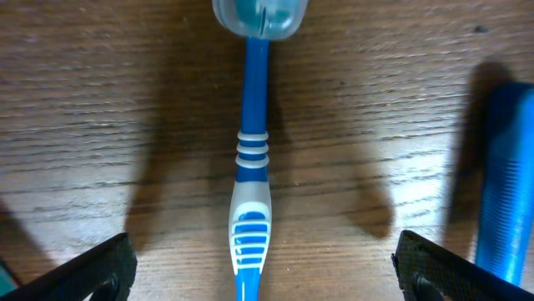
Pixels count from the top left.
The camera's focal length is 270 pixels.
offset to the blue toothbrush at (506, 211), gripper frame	7.4 centimetres right, then 2.0 centimetres up, then 0.6 centimetres back
